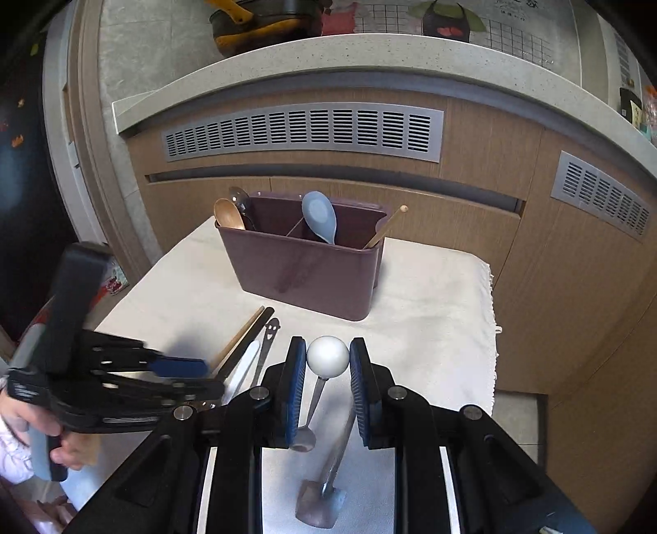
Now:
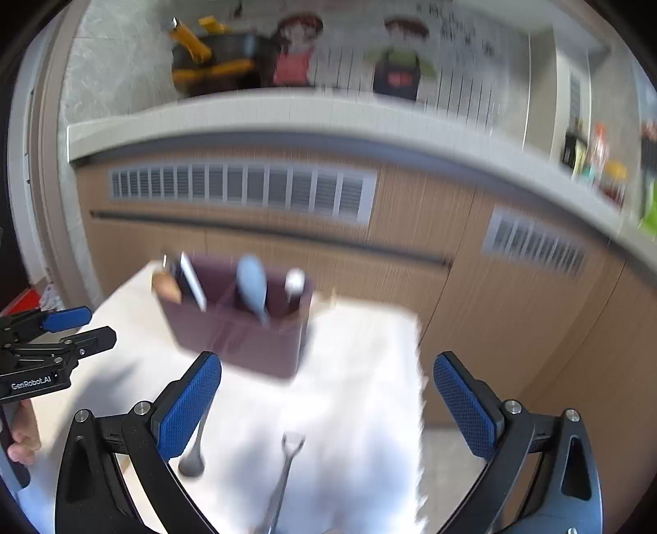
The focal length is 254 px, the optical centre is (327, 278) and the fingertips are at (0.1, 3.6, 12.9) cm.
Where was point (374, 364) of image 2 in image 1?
[450, 305]
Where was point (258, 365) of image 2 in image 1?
[329, 304]
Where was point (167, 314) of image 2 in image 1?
[232, 252]
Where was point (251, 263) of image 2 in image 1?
[319, 195]
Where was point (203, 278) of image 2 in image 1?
[269, 213]
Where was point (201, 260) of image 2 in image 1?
[267, 197]
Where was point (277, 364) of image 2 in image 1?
[349, 301]
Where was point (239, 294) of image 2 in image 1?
[307, 225]
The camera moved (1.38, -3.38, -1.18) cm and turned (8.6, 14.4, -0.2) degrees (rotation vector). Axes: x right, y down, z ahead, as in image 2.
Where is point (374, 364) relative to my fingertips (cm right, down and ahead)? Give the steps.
In image 1: (450, 305)
Lens distortion: too large to triangulate
Depth ≈ 32.2 cm
Right of the camera ≈ 6.4 cm
Down from the camera ≈ 11.5 cm
Offset = (right, down, depth) - fingertips = (6.4, 11.5, 32.2) - (0.1, 3.6, 12.9) = (6.3, 7.9, 19.3) cm
If I closed now, would that point be between the fingertips? no
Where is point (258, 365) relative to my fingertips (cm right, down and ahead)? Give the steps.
In image 1: (329, 304)
Lens distortion: too large to triangulate
Depth ≈ 27.7 cm
Right of the camera ≈ -8.0 cm
Down from the camera ≈ 10.1 cm
Offset = (right, down, depth) - fingertips = (-8.0, 10.1, 27.7) - (0.1, 3.6, 12.9) = (-8.1, 6.5, 14.8) cm
If I closed now, would that point be between the fingertips? no
